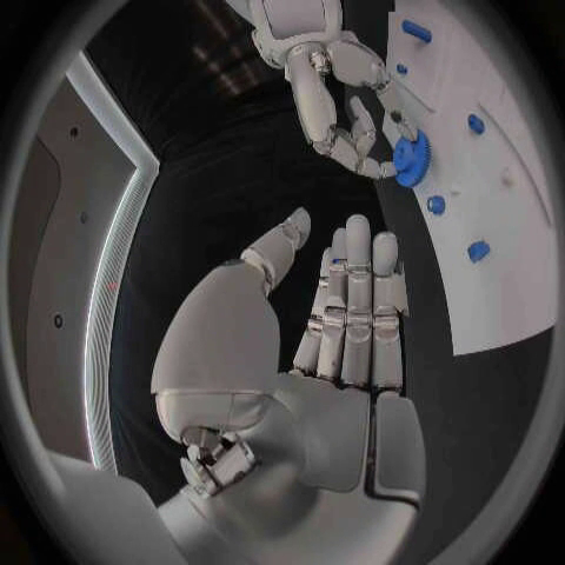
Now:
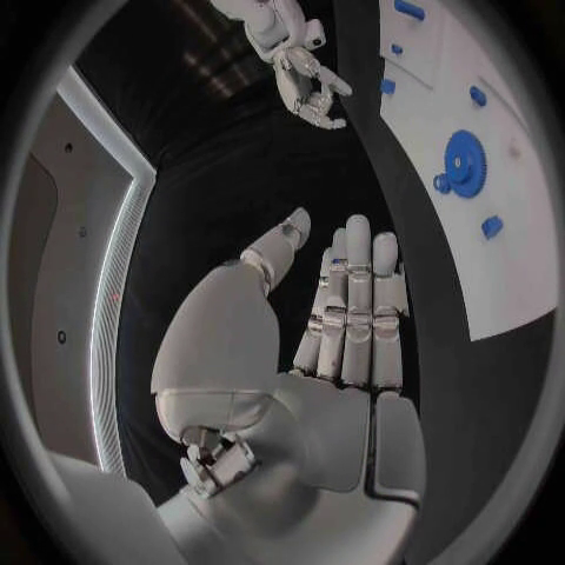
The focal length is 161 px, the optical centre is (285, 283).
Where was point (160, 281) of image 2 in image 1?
[158, 273]
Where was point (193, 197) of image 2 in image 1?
[195, 192]
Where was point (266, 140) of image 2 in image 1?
[270, 142]
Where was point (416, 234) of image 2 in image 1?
[408, 249]
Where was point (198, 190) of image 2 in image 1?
[200, 185]
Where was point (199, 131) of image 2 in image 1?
[204, 126]
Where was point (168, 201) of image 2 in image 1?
[170, 194]
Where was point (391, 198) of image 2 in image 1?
[387, 211]
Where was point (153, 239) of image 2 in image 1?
[153, 230]
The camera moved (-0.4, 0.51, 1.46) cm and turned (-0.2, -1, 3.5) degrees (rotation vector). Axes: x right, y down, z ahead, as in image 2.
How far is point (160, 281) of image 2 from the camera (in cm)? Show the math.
Match in image 1: (158, 273)
Lens distortion: too large to triangulate
Depth by eye ≈ 93.2 cm
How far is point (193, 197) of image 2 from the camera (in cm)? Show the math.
Match in image 1: (195, 192)
Lens distortion: too large to triangulate
Depth by eye ≈ 105.0 cm
